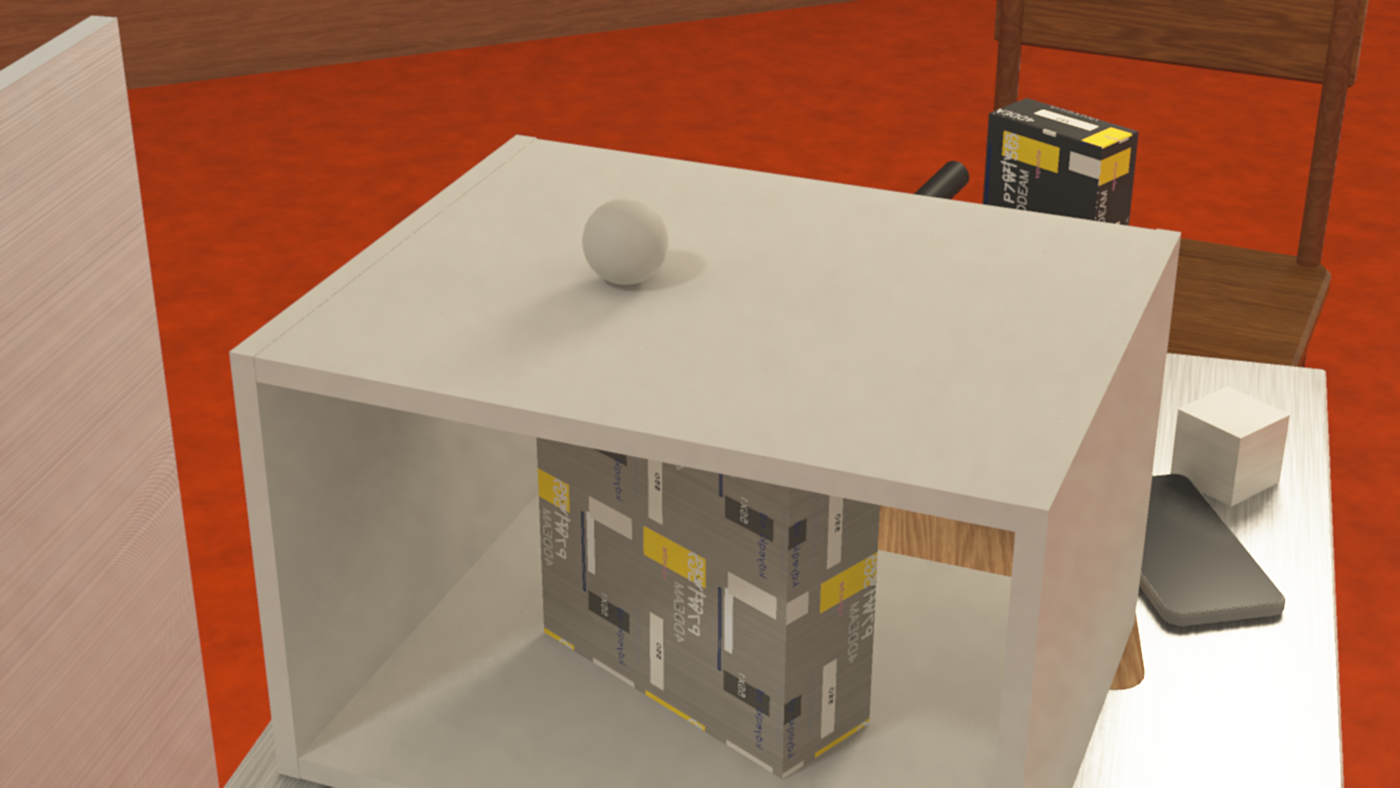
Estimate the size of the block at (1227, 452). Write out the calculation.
Actual span ~ 6.8 cm
Opposite edges: (1220, 500), (1237, 391)
Apparent span = sqrt((1237 - 1220)**2 + (500 - 391)**2) = 110 px
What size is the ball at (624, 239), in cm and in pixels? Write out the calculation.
Actual span ~ 3.9 cm
Opposite edges: (595, 210), (656, 271)
Apparent span = sqrt((656 - 595)**2 + (271 - 210)**2) = 86 px
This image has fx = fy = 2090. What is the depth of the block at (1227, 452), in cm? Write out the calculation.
Distance from the camera = focal length * actual span / apparent span = 2090 * 6.8 / 110 = 129.2 cm
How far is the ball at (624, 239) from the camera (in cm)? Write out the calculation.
Distance from the camera = focal length * actual span / apparent span = 2090 * 3.9 / 86 = 94.8 cm
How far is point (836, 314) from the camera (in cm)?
93.6
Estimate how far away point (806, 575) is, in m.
0.94
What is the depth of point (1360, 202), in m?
3.83
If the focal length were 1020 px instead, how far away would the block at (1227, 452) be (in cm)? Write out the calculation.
Distance from the camera = focal length * actual span / apparent span = 1020 * 6.8 / 110 = 63.1 cm
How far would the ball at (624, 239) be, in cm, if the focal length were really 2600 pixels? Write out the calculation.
Distance from the camera = focal length * actual span / apparent span = 2600 * 3.9 / 86 = 117.9 cm
